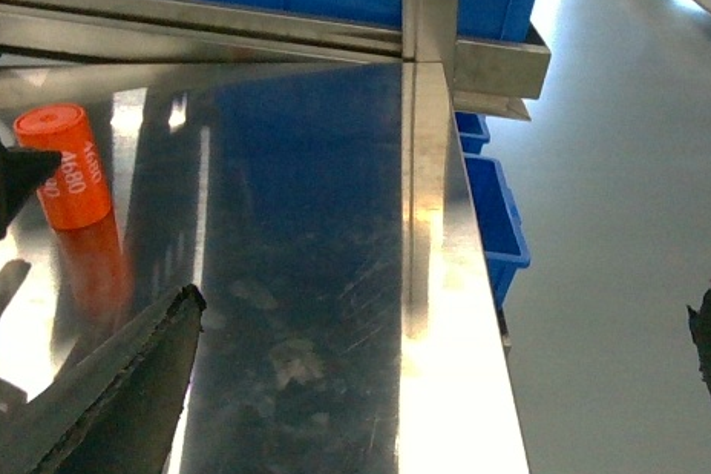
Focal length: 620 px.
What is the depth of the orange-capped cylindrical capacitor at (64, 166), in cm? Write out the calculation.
Physical span ≈ 9.2 cm
Endpoints: (45, 107), (85, 226)
Apparent span = √((85 − 45)² + (226 − 107)²) = 126 px
Distance from the camera = focal length × physical span / apparent span = 620 × 9.2 / 126 = 45.3 cm
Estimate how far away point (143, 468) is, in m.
0.09
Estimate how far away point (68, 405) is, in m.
0.07
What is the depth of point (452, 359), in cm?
35.6
